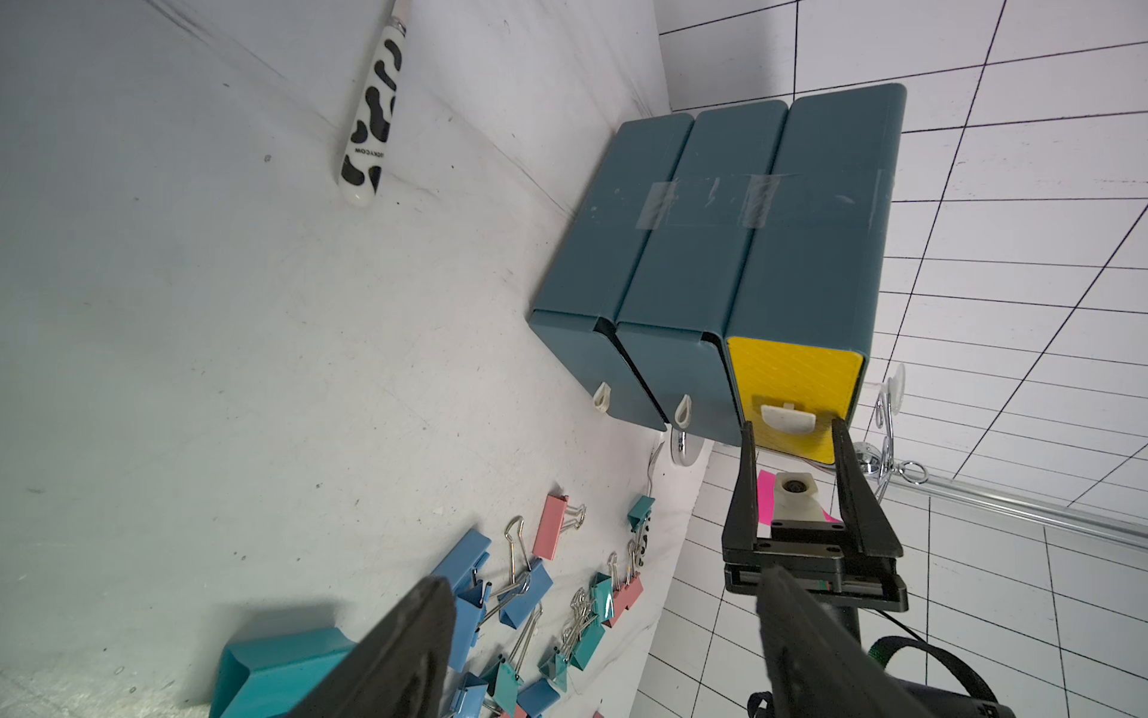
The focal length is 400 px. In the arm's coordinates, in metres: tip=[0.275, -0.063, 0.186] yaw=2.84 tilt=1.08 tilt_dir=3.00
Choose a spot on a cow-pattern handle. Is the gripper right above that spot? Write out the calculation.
Cow-pattern handle: pixel (376, 103)
Going straight down, the gripper lands at: (247, 423)
Gap right in the image ≈ 0.075 m
Gap up in the image ≈ 0.125 m
Image right, in the arm's axes = (cos(yaw), sin(yaw)) = (cos(2.84), sin(2.84)) = (-0.955, 0.297)
Image up, in the arm's axes = (-sin(yaw), cos(yaw)) = (-0.297, -0.955)
Move = gap right · image right + gap up · image up = 0.075 · (-0.955, 0.297) + 0.125 · (-0.297, -0.955) = (-0.109, -0.097) m
Goal = tip + move = (0.275, -0.063) + (-0.109, -0.097) = (0.166, -0.160) m
Distance to move = √((-0.109)² + (-0.097)²) = 0.146 m
Lined up (within 0.02 m)? 0.146 ≥ 0.02, so no
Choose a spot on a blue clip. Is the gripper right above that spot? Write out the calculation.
Blue clip: pixel (520, 607)
Going straight down, the gripper lands at: (247, 423)
Gap right in the image ≈ 0.135 m
Gap up in the image ≈ -0.220 m
Image right, in the arm's axes = (cos(yaw), sin(yaw)) = (cos(2.84), sin(2.84)) = (-0.955, 0.297)
Image up, in the arm's axes = (-sin(yaw), cos(yaw)) = (-0.297, -0.955)
Move = gap right · image right + gap up · image up = 0.135 · (-0.955, 0.297) + (-0.220) · (-0.297, -0.955) = (-0.064, 0.250) m
Goal = tip + move = (0.275, -0.063) + (-0.064, 0.250) = (0.211, 0.187) m
Distance to move = √((-0.064)² + 0.250²) = 0.258 m
Lined up (within 0.02 m)? 0.258 ≥ 0.02, so no
